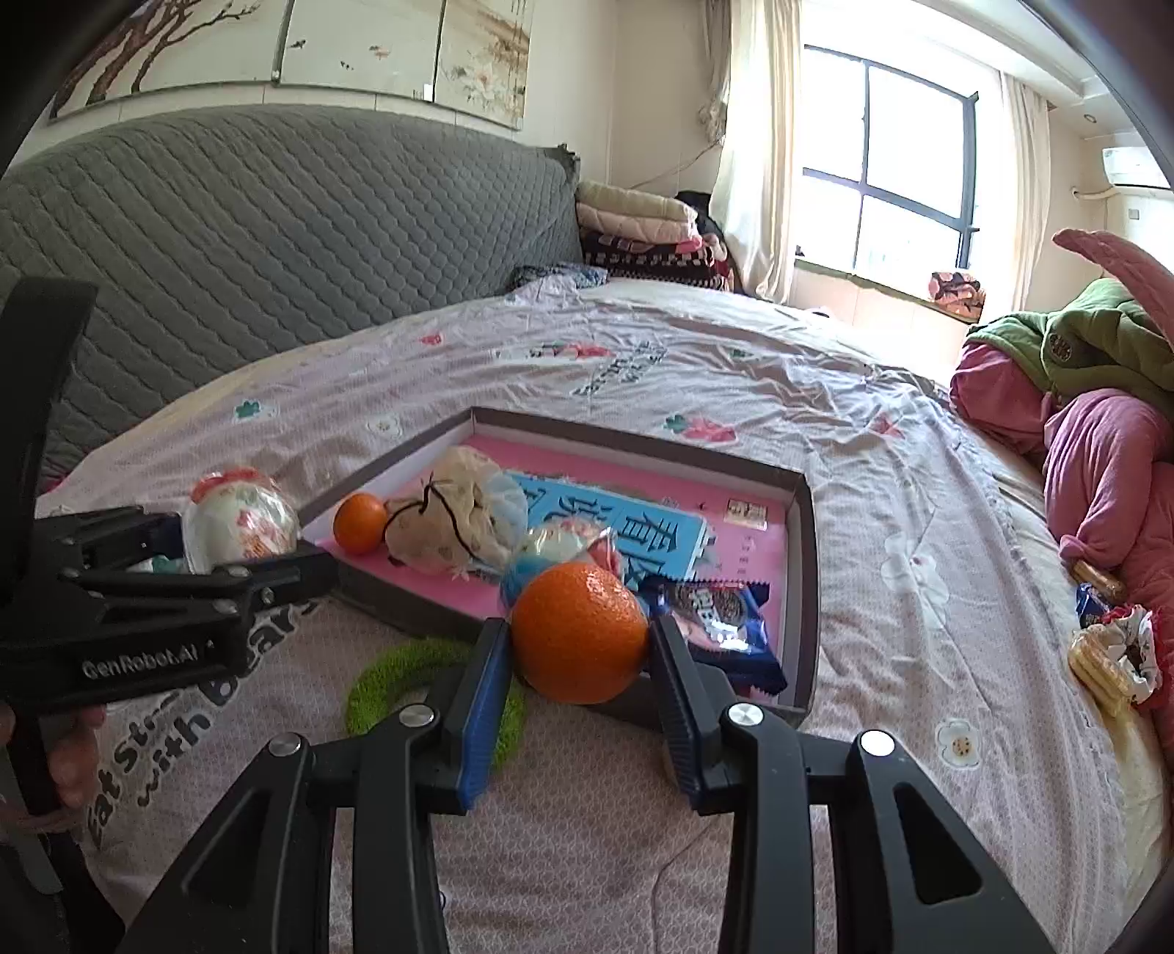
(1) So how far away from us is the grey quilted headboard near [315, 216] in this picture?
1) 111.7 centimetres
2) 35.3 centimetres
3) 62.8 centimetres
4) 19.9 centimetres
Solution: 3)
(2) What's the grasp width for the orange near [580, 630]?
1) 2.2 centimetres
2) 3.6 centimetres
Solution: 2)
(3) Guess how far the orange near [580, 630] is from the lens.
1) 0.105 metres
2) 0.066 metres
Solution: 1)
